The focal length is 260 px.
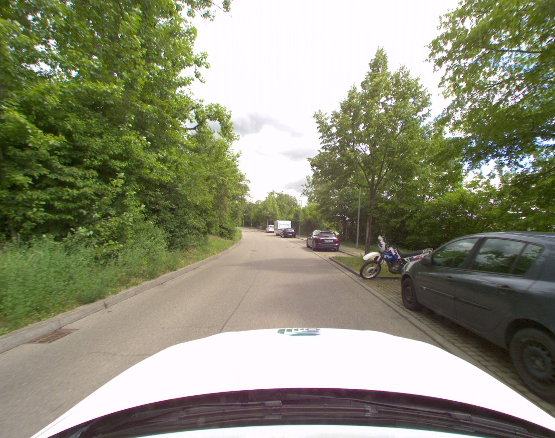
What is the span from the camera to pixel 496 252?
3.05 meters

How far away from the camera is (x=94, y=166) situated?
628 centimetres

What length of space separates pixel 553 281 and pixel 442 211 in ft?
43.2

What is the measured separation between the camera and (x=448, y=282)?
3423mm

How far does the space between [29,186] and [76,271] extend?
1804 mm

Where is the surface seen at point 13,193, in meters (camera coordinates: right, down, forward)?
(-5.08, -0.46, 5.47)

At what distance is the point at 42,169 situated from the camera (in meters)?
5.71

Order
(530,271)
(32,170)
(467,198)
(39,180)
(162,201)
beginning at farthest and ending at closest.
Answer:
1. (467,198)
2. (162,201)
3. (39,180)
4. (32,170)
5. (530,271)

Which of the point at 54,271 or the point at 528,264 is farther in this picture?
the point at 54,271

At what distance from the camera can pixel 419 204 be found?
50.5 ft

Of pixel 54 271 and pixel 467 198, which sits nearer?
pixel 54 271

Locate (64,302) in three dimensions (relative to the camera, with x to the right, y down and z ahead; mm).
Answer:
(-3582, 1418, 4665)

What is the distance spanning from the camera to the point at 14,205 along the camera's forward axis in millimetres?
5851

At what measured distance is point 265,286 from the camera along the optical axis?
7.08 meters

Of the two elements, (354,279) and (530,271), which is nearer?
(530,271)

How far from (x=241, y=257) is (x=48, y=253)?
9.61 meters

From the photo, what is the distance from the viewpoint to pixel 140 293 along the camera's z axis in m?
6.47

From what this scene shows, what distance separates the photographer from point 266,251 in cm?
1810

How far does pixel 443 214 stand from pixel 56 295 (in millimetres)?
16361

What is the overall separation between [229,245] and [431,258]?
57.2ft

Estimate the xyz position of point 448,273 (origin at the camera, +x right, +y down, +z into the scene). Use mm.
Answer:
(2366, 740, 3427)

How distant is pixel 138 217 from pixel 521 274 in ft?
25.1

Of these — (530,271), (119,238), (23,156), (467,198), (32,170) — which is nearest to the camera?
(530,271)
